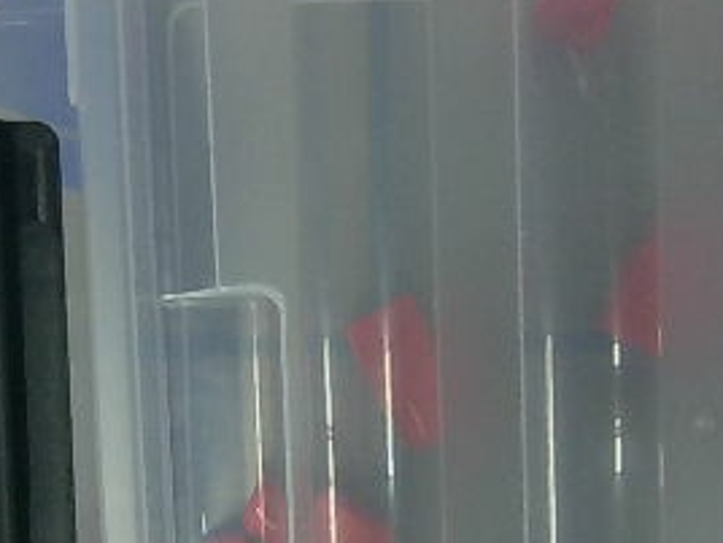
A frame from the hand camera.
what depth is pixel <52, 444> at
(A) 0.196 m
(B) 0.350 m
B
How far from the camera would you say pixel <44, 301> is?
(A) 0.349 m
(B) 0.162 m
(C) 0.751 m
A
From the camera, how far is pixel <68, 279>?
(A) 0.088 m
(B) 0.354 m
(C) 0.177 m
B
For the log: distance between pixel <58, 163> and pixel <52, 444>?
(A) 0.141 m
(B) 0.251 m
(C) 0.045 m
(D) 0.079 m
D
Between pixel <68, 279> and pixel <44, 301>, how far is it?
0.010 m
